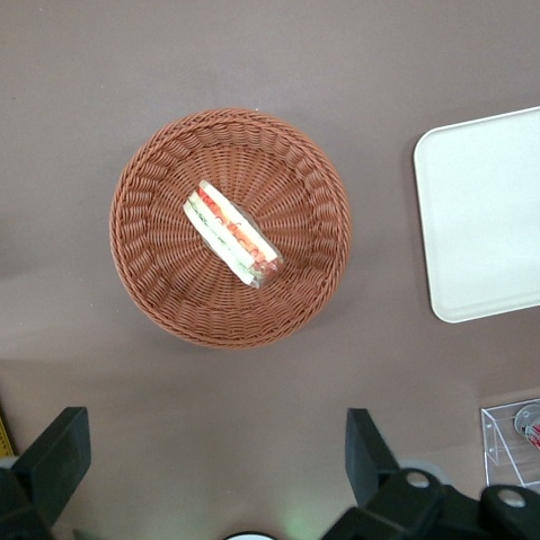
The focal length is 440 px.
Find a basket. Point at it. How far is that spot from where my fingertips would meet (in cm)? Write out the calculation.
Where the fingertips would meet: at (220, 415), depth: about 16.3 cm
Basket: at (156, 275), depth: about 58.0 cm
Forward = object depth - fingertip depth = 58.0 - 16.3 = 41.7 cm
Right of the fingertips: about -11.7 cm
Down from the fingertips: about -5.2 cm
Straight-line distance = sqrt(forward^2 + right^2 + down^2) = sqrt(41.7^2 + (-11.7)^2 + (-5.2)^2) = 43.6 cm
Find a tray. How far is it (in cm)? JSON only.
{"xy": [520, 214], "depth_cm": 58.7}
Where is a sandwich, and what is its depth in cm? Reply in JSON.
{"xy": [233, 235], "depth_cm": 49.4}
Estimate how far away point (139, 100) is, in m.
0.548
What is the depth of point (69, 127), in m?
0.554
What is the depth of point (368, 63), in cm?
54.4
